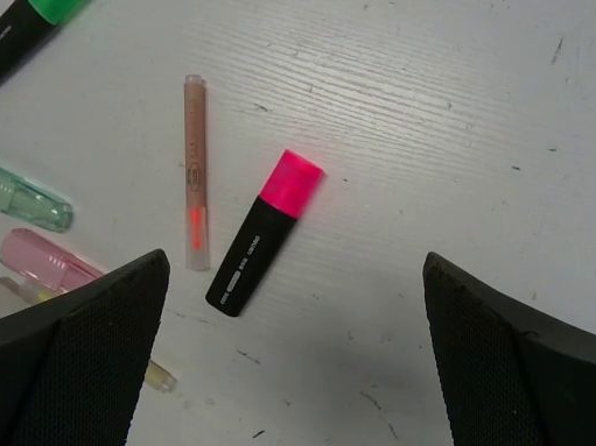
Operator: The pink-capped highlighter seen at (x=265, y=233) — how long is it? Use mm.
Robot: Approx. 105 millimetres
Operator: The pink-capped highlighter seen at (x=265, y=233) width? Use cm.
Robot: Approx. 2.7 centimetres
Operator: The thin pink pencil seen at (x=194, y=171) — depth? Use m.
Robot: Approx. 0.277 metres
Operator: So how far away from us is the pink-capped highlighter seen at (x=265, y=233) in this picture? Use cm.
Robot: Approx. 26.6 centimetres
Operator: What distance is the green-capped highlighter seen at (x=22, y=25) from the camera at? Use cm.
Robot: Approx. 28.4 centimetres
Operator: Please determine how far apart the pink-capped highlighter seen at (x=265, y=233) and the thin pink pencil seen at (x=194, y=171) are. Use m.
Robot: Approx. 0.059 metres
